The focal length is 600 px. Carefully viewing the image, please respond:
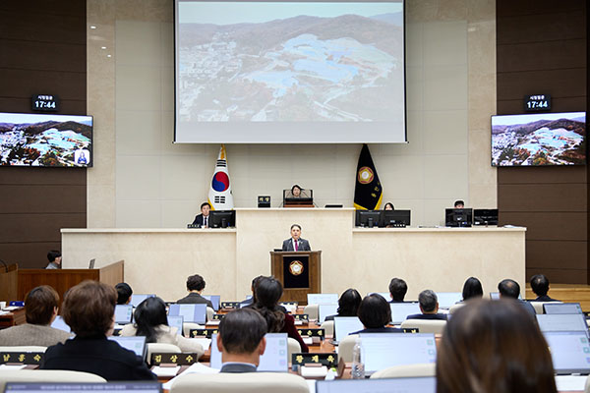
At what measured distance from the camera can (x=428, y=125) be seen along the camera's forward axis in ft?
38.3

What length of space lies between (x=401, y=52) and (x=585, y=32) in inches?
131

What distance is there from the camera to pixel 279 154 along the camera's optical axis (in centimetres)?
1162

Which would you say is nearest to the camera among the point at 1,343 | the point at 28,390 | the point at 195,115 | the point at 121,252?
the point at 28,390

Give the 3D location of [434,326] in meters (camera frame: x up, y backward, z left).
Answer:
(-0.90, -4.13, -0.96)

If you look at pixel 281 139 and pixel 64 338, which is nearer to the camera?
pixel 64 338

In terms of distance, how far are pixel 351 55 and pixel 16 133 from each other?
20.4 feet

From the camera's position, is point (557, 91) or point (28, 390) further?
point (557, 91)

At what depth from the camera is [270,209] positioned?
351 inches

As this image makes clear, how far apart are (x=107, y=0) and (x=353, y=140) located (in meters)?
5.36

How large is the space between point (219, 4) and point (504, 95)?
562 cm

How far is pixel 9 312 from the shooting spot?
234 inches

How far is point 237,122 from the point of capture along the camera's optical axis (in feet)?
36.2

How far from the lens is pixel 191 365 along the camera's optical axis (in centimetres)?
315

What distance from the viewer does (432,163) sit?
11.6 metres

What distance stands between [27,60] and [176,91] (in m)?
2.76

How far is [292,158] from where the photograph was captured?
11.6 meters

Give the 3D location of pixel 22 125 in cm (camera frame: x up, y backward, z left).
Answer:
(127, -1066, 485)

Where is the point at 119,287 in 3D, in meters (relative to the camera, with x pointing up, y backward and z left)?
(-0.86, -5.64, 1.65)

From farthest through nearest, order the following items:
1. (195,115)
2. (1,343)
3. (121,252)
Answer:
(195,115), (121,252), (1,343)

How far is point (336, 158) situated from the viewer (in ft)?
38.3

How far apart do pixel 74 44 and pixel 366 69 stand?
5.46 m

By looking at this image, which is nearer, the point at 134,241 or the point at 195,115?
the point at 134,241
